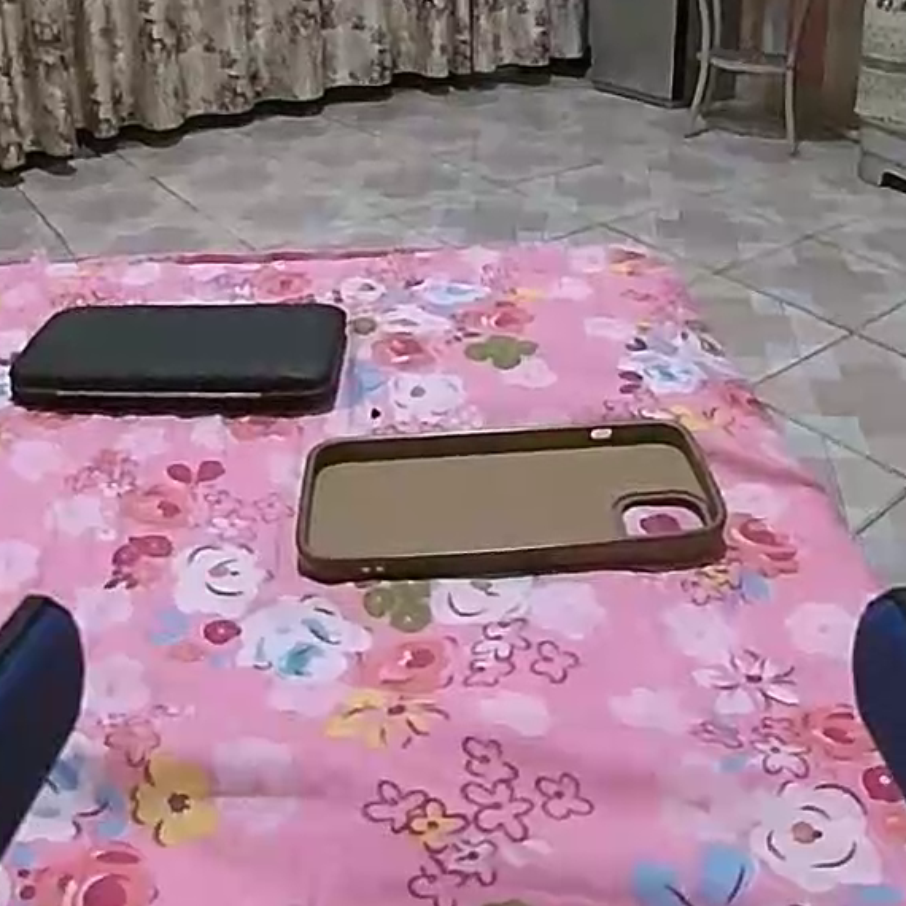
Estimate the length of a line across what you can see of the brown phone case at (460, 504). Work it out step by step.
Real span ≈ 15.7 cm
Edge pixels: (298, 512), (720, 492)
Span in the image = √((720 − 298)² + (512 − 492)²) = 422 px
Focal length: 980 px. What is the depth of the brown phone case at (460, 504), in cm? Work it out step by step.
Depth = focal length × real span ÷ span in the image = 980 × 15.7 ÷ 422 = 36.5 cm
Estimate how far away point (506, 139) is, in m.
2.52
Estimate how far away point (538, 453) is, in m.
0.38
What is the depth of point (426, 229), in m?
1.95
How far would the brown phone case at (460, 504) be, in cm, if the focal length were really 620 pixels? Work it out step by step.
Depth = focal length × real span ÷ span in the image = 620 × 15.7 ÷ 422 = 23.1 cm
